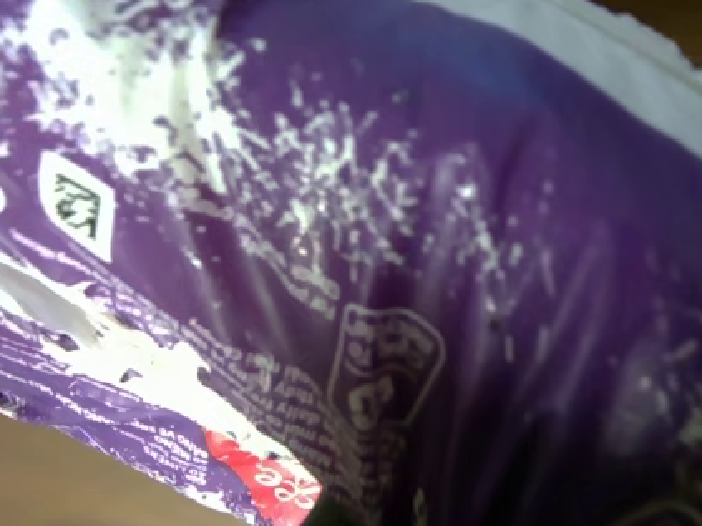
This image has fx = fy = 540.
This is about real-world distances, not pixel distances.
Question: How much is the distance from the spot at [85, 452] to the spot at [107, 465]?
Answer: 0.012 m

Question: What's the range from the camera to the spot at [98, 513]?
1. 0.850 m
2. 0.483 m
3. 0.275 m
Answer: 3. 0.275 m

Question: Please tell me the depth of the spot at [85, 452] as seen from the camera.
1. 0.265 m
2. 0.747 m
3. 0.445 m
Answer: 1. 0.265 m

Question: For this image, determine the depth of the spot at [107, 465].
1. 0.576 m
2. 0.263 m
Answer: 2. 0.263 m

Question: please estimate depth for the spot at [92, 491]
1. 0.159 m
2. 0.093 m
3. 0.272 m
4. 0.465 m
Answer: 3. 0.272 m

